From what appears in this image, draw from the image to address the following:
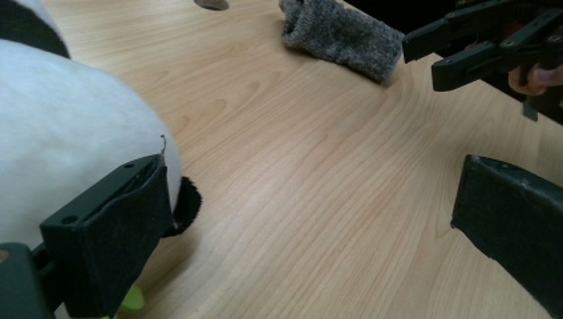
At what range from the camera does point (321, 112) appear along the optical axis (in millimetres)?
304

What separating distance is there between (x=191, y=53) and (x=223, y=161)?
0.498ft

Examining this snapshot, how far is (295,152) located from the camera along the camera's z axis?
258 millimetres

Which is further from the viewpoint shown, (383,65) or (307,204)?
(383,65)

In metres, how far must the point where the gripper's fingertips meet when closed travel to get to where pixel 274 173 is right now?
0.124

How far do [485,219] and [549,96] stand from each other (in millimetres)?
262

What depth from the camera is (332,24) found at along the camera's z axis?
356 mm

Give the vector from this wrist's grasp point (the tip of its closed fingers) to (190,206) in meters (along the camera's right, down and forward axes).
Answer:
(-0.060, 0.019, 0.046)

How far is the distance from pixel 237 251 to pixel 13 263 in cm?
14.6

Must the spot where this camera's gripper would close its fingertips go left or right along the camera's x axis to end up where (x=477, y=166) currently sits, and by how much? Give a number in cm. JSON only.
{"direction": "right", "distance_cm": 4.5}

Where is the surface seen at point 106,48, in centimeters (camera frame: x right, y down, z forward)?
(-17.3, -11.0, 28.4)

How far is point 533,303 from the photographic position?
0.725ft

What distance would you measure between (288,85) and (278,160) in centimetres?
11.1

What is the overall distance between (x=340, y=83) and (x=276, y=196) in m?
0.191

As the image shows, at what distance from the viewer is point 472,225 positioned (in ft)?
0.273

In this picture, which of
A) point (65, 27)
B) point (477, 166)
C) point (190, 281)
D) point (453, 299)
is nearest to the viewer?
point (477, 166)

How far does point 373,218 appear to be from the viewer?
233 millimetres

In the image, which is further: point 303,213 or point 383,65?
point 383,65

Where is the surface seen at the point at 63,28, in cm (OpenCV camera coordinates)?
(-21.9, -13.1, 28.6)

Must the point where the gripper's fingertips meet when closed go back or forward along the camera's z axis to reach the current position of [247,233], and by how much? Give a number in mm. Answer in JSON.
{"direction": "forward", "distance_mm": 85}

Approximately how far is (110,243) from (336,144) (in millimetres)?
237

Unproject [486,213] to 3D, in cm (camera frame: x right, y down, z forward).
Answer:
(5.6, 1.5, 7.8)

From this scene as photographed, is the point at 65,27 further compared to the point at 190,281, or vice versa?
the point at 65,27

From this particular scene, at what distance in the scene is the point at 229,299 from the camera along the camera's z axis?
0.169 m

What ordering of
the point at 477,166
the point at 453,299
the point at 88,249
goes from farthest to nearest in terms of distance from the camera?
the point at 453,299, the point at 477,166, the point at 88,249

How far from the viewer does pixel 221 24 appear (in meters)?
0.370

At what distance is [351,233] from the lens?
0.219 meters
